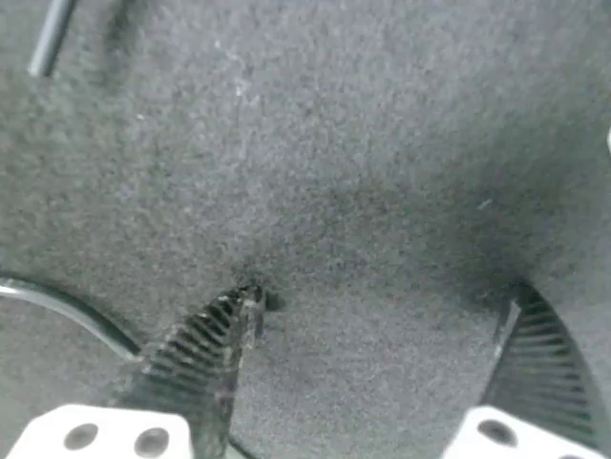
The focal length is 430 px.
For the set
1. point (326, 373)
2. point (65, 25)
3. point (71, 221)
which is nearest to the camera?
point (65, 25)

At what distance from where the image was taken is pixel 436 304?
116 millimetres

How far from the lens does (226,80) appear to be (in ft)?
0.287

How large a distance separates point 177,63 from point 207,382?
0.063 meters

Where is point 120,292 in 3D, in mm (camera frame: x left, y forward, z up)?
(49, 120, -19)

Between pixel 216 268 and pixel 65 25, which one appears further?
pixel 216 268

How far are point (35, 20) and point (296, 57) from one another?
51mm

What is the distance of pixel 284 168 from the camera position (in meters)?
0.097

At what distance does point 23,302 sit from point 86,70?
0.234ft

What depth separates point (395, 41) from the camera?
0.272 feet

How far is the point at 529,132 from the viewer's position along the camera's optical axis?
3.61 inches

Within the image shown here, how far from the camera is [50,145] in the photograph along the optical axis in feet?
0.321

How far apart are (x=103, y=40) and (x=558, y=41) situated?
8.7 cm

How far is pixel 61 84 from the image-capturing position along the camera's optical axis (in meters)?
0.091

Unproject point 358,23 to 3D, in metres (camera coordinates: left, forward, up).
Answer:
(-0.011, 0.082, 0.037)

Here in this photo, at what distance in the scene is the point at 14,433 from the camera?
0.515ft

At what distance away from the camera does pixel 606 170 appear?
9.5 cm

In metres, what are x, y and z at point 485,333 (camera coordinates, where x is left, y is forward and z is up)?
(-0.051, 0.121, -0.030)

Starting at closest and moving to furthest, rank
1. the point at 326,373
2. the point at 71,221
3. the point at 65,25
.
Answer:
1. the point at 65,25
2. the point at 71,221
3. the point at 326,373

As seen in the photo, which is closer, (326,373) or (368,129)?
(368,129)

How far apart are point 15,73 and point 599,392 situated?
13.0cm

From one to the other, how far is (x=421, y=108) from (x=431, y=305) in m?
0.054

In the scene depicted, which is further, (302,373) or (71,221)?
(302,373)
